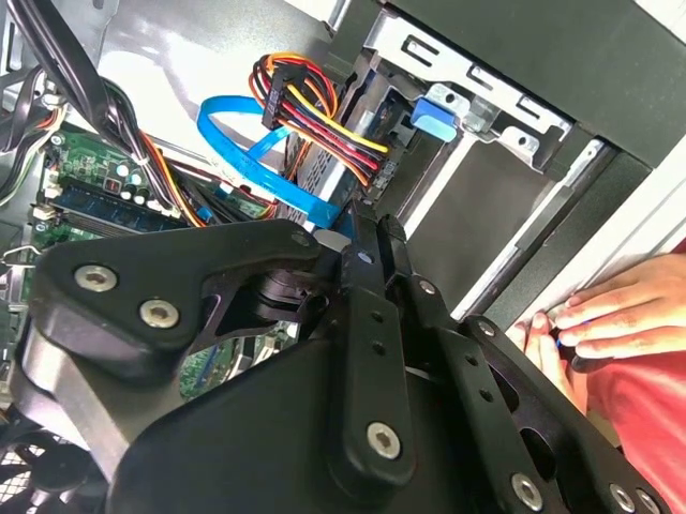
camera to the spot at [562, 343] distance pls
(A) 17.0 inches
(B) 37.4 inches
(A) 17.0 inches
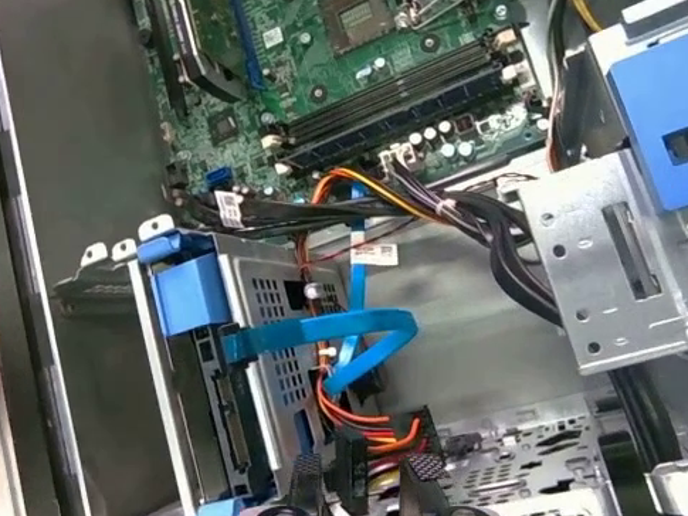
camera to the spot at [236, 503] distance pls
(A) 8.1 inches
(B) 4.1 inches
(A) 8.1 inches
